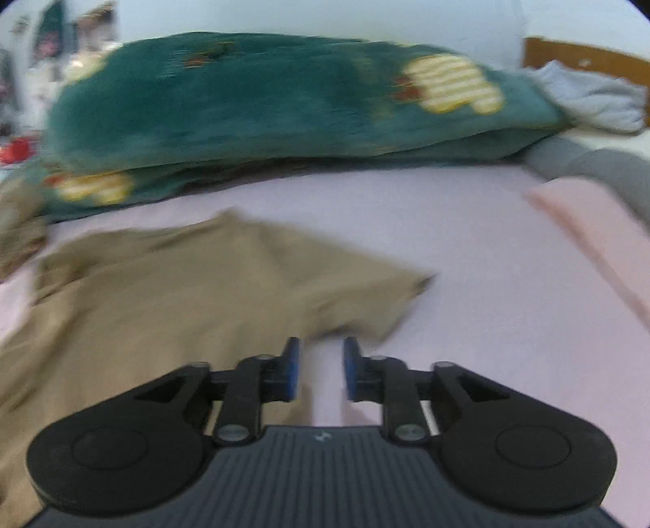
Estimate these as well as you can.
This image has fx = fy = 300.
how far away is point 365,225 from the camera in this shot
(in metres)
Answer:
around 0.434 m
Can you tell me which is farther away, point 469,168 or point 538,252?
Answer:
point 469,168
distance from camera to point 322,408, in metres?
Answer:
around 0.221 m
does the camera sit more than 0.2 m from point 316,191
Answer:
yes
Measure point 482,137 to point 316,191, straight line. (in metres)
Answer:
around 0.423 m
Give me the range from the camera to point 482,137. (in metres)
Answer:
around 0.585 m
What's the z-distance of point 285,252 from the camera, in metres?
Answer:
around 0.361 m
